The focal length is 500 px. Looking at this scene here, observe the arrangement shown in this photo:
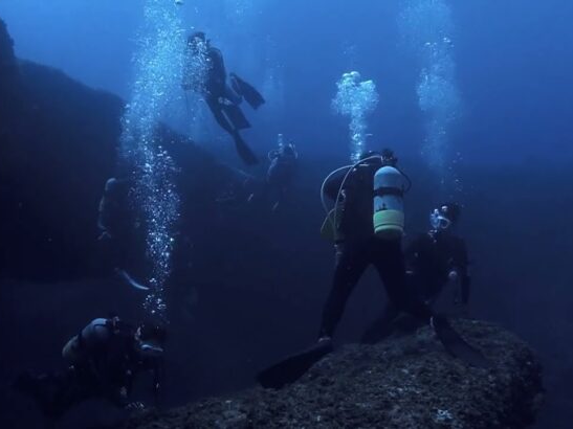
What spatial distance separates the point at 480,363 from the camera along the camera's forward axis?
158 inches

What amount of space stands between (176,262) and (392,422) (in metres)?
8.56

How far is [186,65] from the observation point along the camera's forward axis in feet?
31.8

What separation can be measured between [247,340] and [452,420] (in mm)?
8331

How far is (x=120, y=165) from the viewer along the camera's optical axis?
427 inches

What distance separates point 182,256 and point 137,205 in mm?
1502

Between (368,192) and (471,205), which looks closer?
(368,192)

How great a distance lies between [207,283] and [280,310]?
1.72 meters

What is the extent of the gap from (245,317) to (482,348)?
719 centimetres

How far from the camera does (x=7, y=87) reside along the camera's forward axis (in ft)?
28.3

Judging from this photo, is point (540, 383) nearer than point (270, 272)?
Yes

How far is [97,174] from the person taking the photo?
34.1ft

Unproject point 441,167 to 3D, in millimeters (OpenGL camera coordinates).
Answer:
(7046, 2119, -22432)

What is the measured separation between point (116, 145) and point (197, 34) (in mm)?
3242

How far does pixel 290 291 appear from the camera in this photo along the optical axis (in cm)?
1124

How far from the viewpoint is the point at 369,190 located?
462 cm

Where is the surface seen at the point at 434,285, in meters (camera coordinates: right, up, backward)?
(2.01, -0.96, -6.71)

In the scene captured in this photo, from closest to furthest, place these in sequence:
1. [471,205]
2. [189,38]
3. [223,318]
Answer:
[189,38] < [223,318] < [471,205]

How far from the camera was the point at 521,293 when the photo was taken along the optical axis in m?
12.7

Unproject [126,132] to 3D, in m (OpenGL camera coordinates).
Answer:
(-3.63, 1.86, -11.39)

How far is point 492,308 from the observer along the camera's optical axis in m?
12.3

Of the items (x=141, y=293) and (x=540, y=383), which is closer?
(x=540, y=383)

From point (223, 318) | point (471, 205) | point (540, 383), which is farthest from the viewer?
point (471, 205)
